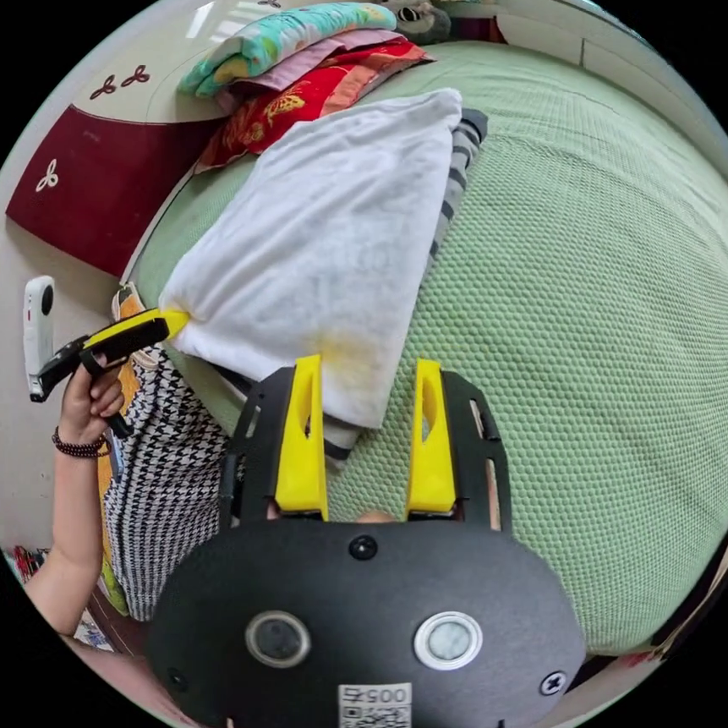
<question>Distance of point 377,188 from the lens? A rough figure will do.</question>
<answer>7in</answer>
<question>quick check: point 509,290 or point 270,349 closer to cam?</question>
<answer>point 509,290</answer>
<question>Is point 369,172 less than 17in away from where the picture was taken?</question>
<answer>yes</answer>
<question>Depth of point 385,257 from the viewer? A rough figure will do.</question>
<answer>7in</answer>
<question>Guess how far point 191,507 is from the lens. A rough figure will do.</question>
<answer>21in</answer>
